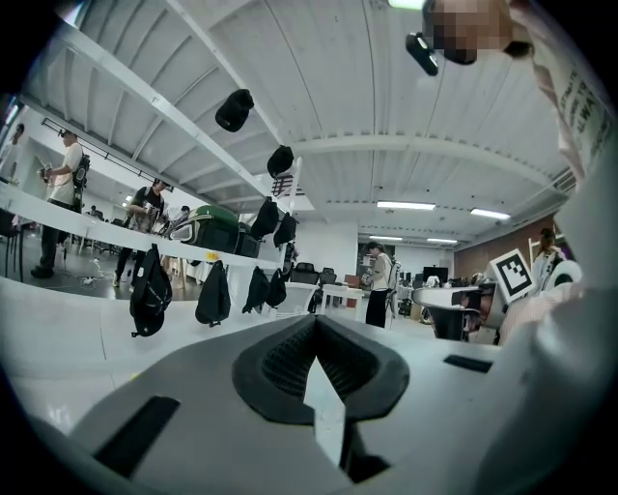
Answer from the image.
The distance from the camera to the surface at (423, 186) is 2.47 m.
The distance from the camera to the surface at (369, 154) is 2.10 m.
The distance from the camera to the surface at (237, 281) is 1.26 m.
The distance from the camera to the surface at (303, 278) is 2.57 m.
